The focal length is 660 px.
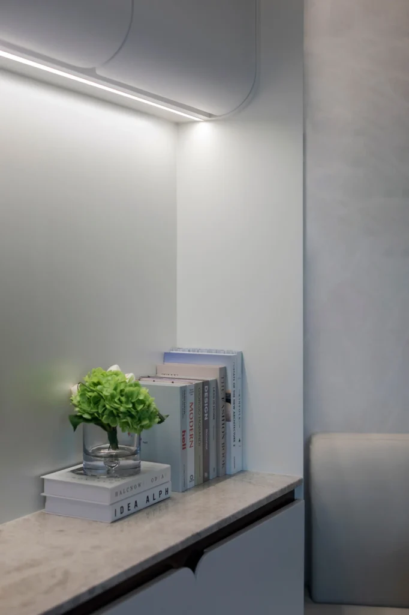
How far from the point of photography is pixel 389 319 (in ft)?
6.21

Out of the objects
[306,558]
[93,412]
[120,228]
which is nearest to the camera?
[93,412]

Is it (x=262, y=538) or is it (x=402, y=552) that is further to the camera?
(x=402, y=552)

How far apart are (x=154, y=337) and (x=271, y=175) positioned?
19.4 inches

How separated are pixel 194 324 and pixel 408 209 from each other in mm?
697

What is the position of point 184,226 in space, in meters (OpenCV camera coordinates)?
(-0.05, -0.21, 1.73)

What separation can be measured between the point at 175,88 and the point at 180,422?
72cm

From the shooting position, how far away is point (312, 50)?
1.94 metres

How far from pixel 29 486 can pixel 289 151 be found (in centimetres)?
96

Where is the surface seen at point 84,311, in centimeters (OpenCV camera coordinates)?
(-26, 1, 144)

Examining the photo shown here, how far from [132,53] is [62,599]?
944 millimetres

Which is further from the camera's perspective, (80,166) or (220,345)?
(220,345)

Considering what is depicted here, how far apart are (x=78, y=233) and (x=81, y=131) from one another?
222mm

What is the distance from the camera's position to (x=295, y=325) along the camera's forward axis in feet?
5.22

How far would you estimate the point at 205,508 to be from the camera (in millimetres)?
1322

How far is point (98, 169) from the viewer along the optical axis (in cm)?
148

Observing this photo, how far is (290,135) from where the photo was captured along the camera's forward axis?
5.23 feet

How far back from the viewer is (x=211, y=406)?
154cm

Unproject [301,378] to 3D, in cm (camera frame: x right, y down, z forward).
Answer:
(23, 17, 158)

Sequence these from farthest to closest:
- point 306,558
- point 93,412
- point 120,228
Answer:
1. point 306,558
2. point 120,228
3. point 93,412

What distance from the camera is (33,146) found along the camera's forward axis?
51.5 inches

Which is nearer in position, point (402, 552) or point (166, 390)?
point (166, 390)

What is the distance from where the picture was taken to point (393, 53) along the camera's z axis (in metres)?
1.89
